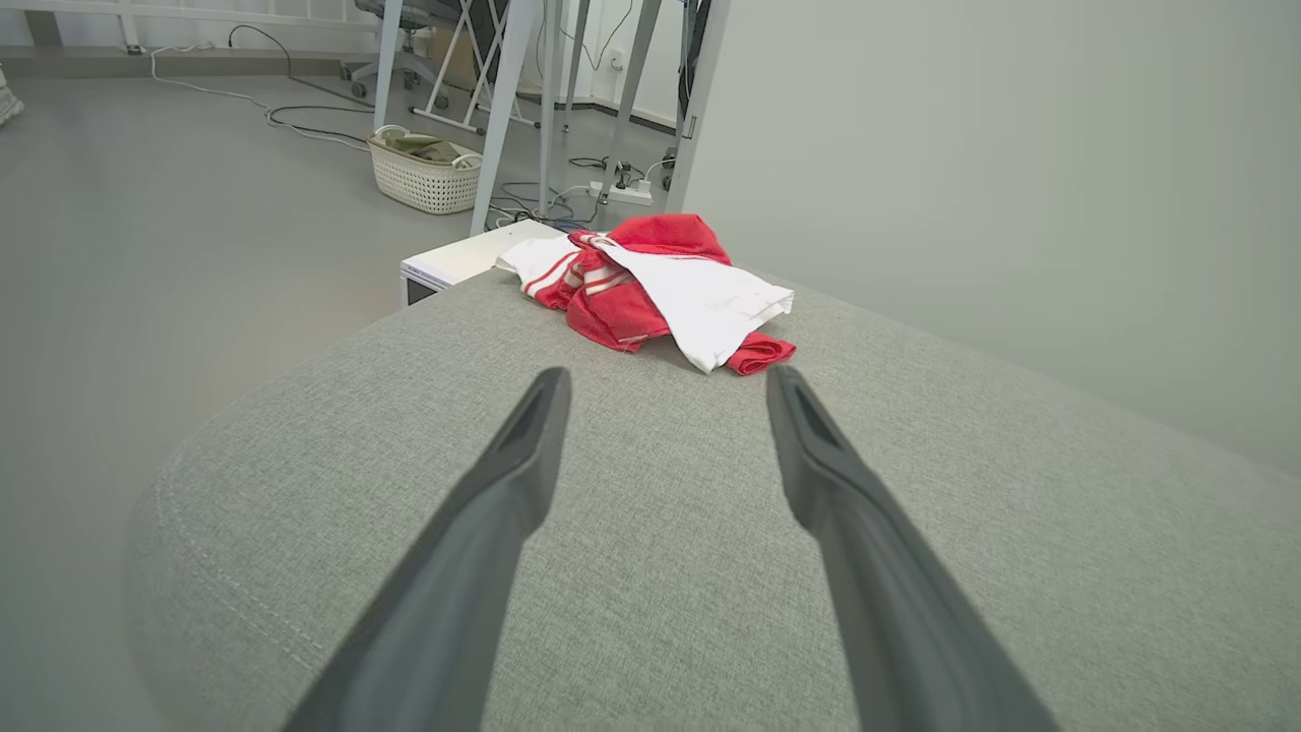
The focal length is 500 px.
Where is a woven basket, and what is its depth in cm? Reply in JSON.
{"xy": [424, 173], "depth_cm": 130.4}
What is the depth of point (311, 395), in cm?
29.0
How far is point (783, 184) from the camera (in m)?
0.740
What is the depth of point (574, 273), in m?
0.362
